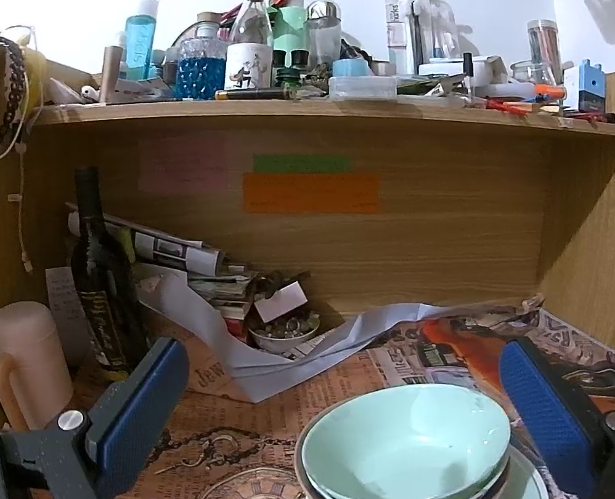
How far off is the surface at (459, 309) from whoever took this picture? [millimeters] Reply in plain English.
Close to 630 mm.
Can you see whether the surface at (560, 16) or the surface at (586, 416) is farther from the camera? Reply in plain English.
The surface at (560, 16) sits farther back.
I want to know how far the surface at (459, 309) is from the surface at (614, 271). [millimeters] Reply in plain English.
Estimated: 287 mm.
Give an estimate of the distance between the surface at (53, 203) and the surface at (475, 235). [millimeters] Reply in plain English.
654 mm
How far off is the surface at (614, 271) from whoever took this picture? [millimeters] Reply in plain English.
That's 402 mm.
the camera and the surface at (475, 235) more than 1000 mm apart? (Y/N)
N
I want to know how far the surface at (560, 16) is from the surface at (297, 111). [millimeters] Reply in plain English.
My estimate is 589 mm.
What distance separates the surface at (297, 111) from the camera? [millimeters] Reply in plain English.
It's roughly 341 mm from the lens.
